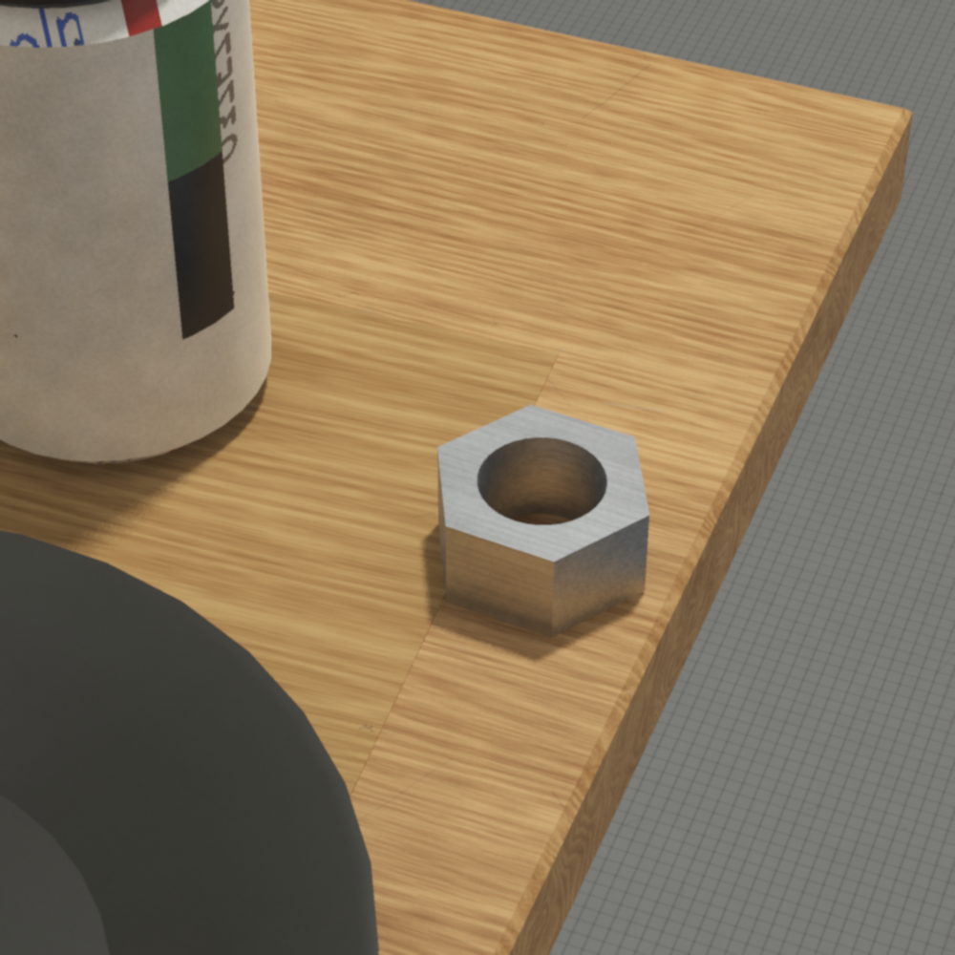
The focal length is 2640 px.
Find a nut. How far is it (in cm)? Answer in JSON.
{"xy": [541, 559], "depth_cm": 48.8}
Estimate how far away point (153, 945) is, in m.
0.44
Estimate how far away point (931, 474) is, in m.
1.94
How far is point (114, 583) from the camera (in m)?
0.48
